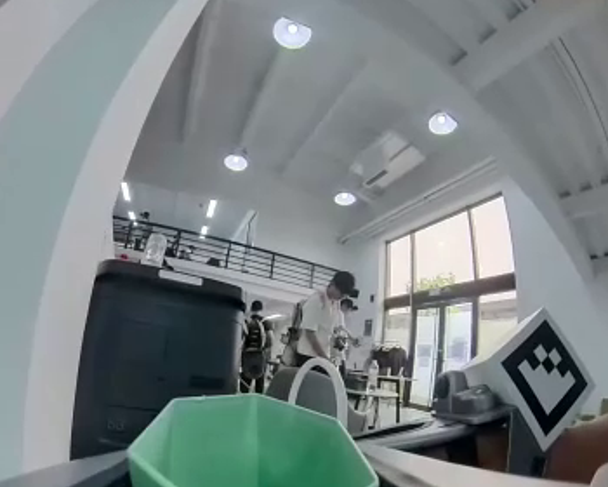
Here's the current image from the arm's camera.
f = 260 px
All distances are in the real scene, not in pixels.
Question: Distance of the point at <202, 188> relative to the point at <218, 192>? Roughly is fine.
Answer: The straight-line distance between the point at <218, 192> and the point at <202, 188> is 0.4 m.

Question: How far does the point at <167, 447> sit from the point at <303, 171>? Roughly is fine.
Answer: Straight-line distance, the point at <303, 171> to the point at <167, 447>: 6.7 m.

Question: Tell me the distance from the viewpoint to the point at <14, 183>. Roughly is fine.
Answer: The depth of the point at <14, 183> is 0.3 m.

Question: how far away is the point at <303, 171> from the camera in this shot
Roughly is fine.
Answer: The range from the camera to the point at <303, 171> is 6.5 m.

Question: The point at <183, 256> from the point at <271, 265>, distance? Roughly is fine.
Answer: From the point at <183, 256> to the point at <271, 265> it is 2.2 m.

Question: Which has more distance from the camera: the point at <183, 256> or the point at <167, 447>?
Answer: Ranking the point at <167, 447> and the point at <183, 256> by depth, the farther comes out as the point at <183, 256>.

